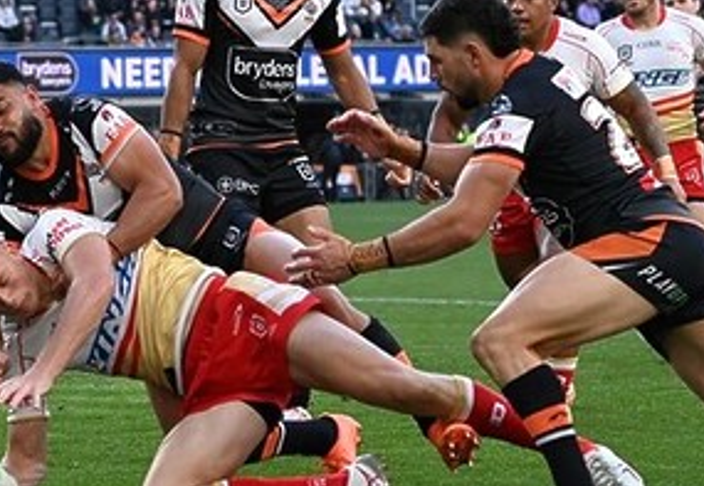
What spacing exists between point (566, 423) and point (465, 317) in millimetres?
11807

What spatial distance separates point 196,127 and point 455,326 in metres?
7.25

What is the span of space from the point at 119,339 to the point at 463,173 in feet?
4.29

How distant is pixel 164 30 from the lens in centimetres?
5885

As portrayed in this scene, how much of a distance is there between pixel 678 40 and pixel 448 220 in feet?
30.8

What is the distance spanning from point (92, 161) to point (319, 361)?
1.17 meters

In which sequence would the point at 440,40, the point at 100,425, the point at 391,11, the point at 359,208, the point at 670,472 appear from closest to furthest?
the point at 440,40
the point at 670,472
the point at 100,425
the point at 359,208
the point at 391,11

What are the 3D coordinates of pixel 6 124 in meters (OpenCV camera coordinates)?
(-1.13, -0.39, 9.59)

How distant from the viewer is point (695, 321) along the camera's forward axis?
9.16 m

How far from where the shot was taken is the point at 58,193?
9.96m

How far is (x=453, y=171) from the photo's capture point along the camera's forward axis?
381 inches

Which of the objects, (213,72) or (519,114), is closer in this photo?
(519,114)

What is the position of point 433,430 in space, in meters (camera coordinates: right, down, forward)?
(0.27, 0.61, 9.50)

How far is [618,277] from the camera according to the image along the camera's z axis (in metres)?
9.04

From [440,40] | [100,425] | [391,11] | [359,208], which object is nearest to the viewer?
[440,40]

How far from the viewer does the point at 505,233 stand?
12621 mm

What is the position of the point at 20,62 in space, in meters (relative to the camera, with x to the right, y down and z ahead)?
(-6.12, -3.33, 54.34)

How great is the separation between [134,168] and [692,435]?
10.6 ft

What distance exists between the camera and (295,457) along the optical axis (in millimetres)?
11207

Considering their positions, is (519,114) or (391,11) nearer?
(519,114)

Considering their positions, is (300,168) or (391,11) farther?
(391,11)

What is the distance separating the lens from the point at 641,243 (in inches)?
358

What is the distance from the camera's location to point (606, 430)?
1247 centimetres
